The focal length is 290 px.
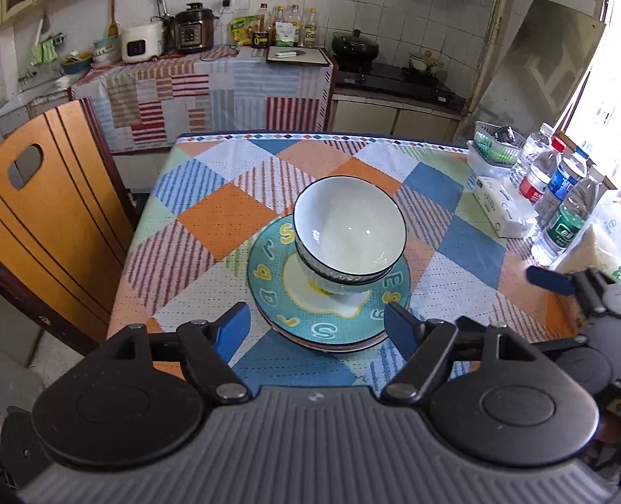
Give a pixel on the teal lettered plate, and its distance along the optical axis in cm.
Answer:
[272,299], 32.5 cm

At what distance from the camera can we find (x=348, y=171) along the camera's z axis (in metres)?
0.56

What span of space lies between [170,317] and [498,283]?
494mm

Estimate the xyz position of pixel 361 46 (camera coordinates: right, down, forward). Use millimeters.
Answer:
(242, -988, 1228)

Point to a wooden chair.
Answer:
(51, 217)

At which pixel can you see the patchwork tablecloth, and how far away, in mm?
(217,217), 443 mm

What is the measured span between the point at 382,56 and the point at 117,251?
66.89 inches

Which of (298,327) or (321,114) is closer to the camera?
(298,327)

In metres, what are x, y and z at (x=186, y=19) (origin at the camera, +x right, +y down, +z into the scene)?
(-0.626, -1.086, 1.012)

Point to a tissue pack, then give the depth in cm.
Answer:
(501, 209), 47.1 cm

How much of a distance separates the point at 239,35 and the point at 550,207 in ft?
5.25

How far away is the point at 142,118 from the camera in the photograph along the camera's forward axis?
1.15 metres

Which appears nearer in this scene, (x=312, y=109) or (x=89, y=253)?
(x=89, y=253)

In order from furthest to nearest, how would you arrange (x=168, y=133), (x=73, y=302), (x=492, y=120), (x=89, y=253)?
(x=168, y=133) → (x=492, y=120) → (x=89, y=253) → (x=73, y=302)

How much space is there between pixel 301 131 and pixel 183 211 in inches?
13.81

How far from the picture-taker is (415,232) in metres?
0.47

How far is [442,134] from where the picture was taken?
4.762 feet

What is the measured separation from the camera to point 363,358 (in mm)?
317

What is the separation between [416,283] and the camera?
15.66 inches

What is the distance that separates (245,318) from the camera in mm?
128

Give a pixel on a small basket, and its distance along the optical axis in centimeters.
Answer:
[493, 144], 54.1 centimeters

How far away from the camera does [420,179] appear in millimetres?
581
